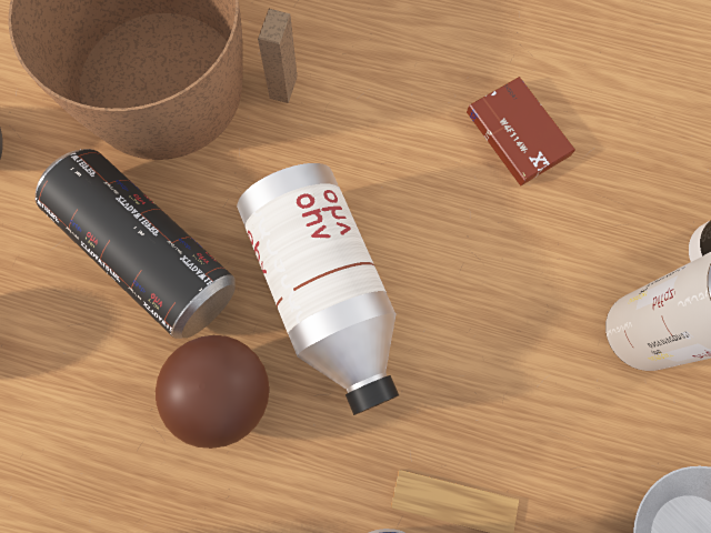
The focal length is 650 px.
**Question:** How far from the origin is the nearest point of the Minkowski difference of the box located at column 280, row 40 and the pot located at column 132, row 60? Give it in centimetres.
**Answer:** 1

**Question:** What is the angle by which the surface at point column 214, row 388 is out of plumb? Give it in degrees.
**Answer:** 79

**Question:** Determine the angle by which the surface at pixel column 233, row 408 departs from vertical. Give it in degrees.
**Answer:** 52

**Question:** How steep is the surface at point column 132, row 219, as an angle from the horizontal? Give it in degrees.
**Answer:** 19

